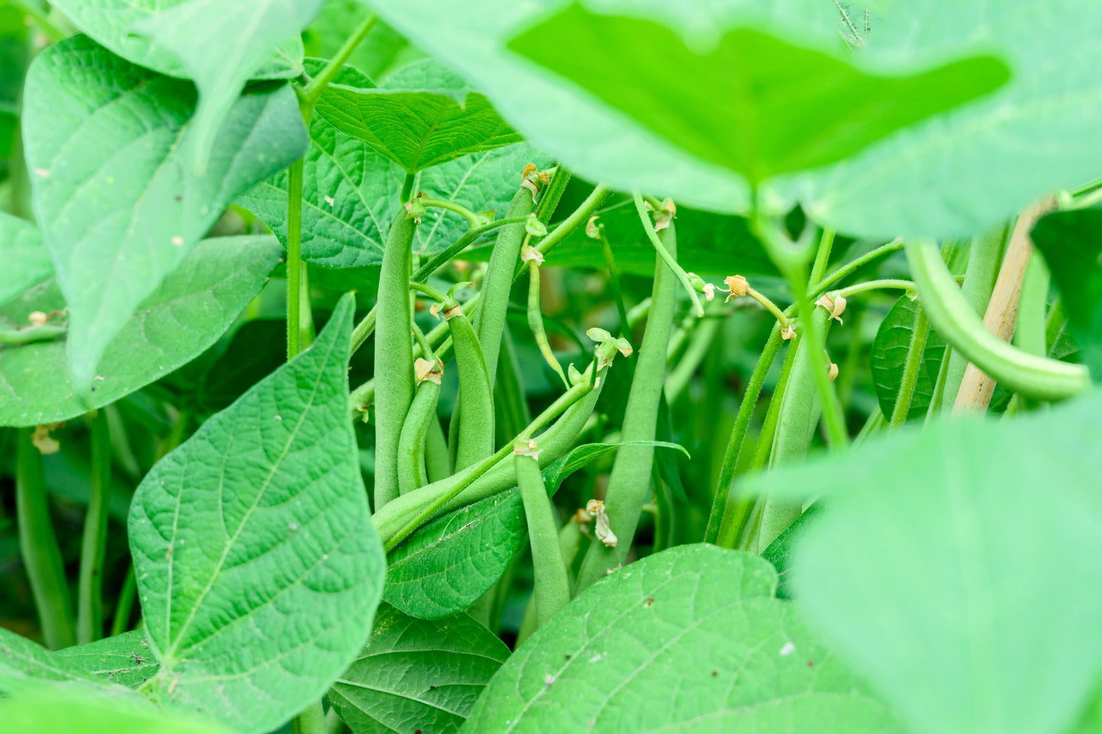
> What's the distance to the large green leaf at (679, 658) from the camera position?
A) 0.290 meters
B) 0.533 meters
A) 0.290 meters
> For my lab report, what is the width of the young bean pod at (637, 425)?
0.009 meters
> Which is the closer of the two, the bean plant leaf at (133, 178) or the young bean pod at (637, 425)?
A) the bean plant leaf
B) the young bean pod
A) the bean plant leaf
